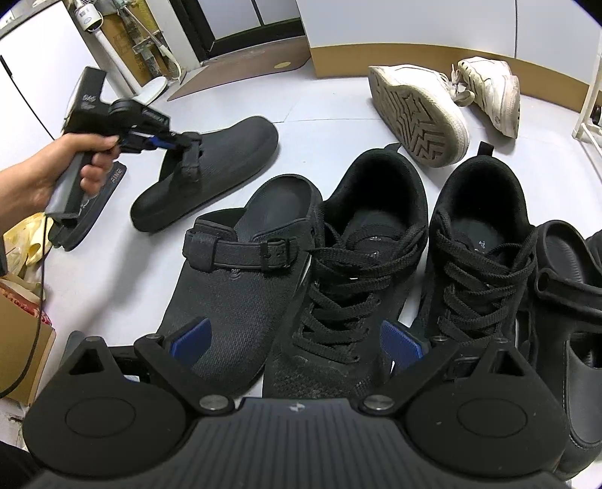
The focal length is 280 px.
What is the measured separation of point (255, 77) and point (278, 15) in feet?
1.515

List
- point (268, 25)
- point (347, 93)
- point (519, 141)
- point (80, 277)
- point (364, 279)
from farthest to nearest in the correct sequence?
1. point (268, 25)
2. point (347, 93)
3. point (80, 277)
4. point (519, 141)
5. point (364, 279)

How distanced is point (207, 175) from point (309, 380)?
32.4cm

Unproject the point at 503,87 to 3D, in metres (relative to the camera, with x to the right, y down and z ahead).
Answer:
(0.313, -0.257, 0.282)

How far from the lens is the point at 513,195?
0.195 metres

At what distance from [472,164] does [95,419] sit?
28.7 cm

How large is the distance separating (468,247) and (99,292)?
0.532m

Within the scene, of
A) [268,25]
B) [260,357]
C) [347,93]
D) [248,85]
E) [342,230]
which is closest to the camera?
[260,357]

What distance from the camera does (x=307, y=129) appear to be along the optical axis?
484 mm

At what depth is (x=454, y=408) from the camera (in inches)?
1.97

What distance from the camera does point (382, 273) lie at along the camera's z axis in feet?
0.560

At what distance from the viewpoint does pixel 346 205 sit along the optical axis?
0.878 feet

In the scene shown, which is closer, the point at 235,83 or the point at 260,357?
the point at 260,357

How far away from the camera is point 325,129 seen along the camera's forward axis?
469mm

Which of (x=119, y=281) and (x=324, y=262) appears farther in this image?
(x=119, y=281)

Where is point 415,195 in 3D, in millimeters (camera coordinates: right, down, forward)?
(102, -53, 227)

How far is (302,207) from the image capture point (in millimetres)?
325

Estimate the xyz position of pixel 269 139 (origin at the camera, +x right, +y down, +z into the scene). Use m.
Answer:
(-0.047, -0.185, 0.420)

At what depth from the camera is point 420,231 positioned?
0.174 meters

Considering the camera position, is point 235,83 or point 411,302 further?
point 235,83

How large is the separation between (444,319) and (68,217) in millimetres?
362

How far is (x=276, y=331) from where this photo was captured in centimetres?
24.7

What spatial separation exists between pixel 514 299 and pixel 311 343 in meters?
0.149
